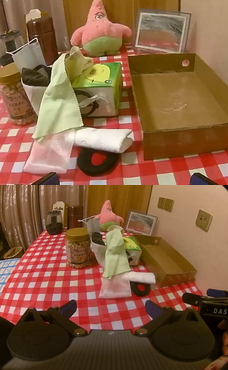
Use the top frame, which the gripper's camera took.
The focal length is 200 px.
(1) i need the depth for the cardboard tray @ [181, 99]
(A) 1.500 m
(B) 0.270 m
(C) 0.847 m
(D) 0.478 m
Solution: (D)
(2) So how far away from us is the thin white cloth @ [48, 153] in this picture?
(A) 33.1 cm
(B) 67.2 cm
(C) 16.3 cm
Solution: (A)
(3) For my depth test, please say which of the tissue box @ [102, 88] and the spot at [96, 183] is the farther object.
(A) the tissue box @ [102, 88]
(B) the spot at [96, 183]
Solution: (A)
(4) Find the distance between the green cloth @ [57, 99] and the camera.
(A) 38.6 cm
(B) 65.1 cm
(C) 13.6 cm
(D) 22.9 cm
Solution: (A)
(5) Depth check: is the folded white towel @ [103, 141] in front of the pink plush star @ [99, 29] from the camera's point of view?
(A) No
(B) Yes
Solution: (B)
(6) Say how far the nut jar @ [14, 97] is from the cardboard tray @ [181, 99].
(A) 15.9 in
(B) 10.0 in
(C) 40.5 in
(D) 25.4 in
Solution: (A)
